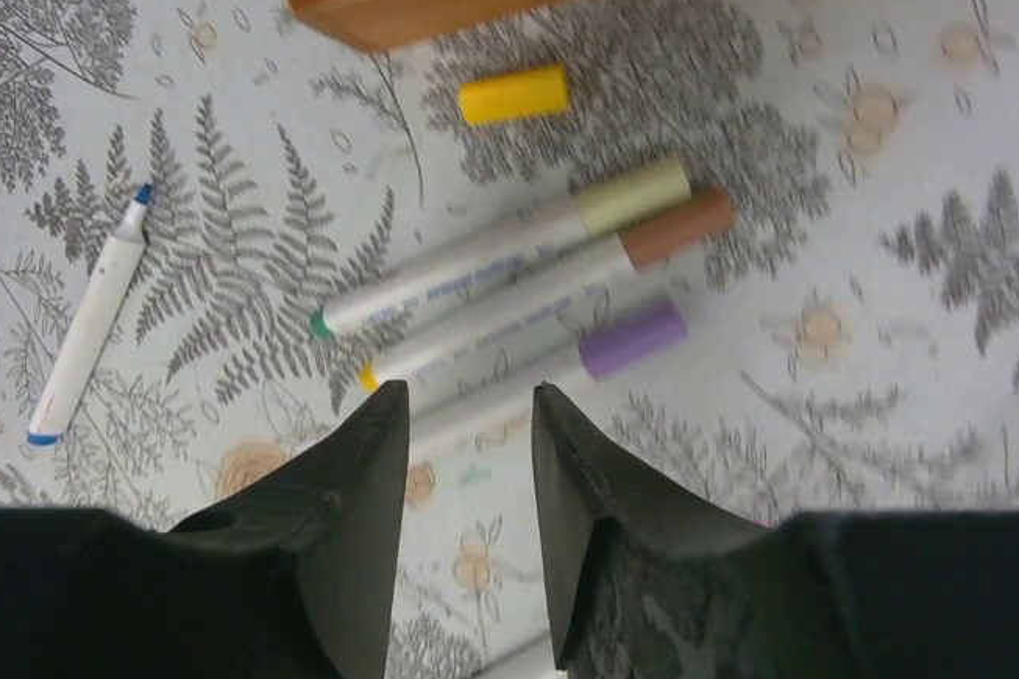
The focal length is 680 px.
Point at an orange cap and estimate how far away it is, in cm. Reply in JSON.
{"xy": [693, 220], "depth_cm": 18.8}
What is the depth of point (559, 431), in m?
0.110
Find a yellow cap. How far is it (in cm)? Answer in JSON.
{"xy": [528, 92], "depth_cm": 19.0}
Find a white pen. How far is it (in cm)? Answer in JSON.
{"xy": [119, 256], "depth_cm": 23.3}
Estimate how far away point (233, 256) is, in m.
0.232
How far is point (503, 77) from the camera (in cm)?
19.4
